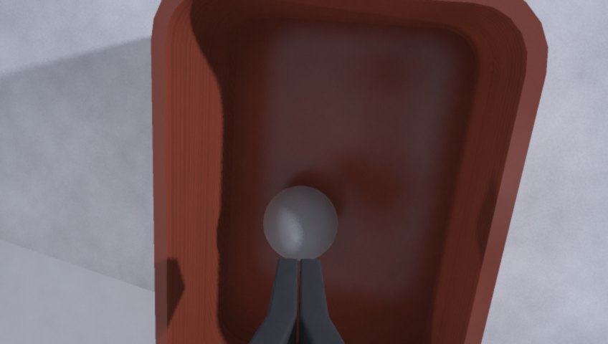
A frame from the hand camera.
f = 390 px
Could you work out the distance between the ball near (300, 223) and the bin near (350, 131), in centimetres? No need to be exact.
Approximately 6 cm.

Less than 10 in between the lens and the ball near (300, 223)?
Yep.

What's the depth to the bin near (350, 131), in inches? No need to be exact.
Approximately 8 in.

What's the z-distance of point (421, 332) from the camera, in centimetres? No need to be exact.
Approximately 23 cm.

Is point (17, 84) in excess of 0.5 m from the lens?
Nope.

